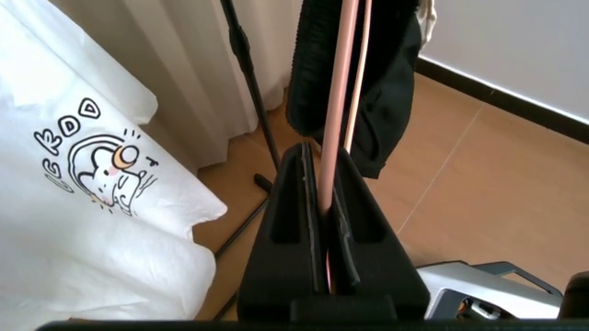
depth order the surface at (552, 32) vs the surface at (443, 132) - farther - the surface at (443, 132)
nearer of the surface at (246, 140) and the surface at (189, 121) - the surface at (189, 121)
sensor-to-surface at (533, 301) distance - 69.0 centimetres
nearest pick (the surface at (174, 40), the surface at (129, 293)) - the surface at (129, 293)
the surface at (552, 32) distance from the surface at (129, 293) - 149.7 centimetres
distance from the surface at (443, 132) to the surface at (533, 301) - 82.4 centimetres
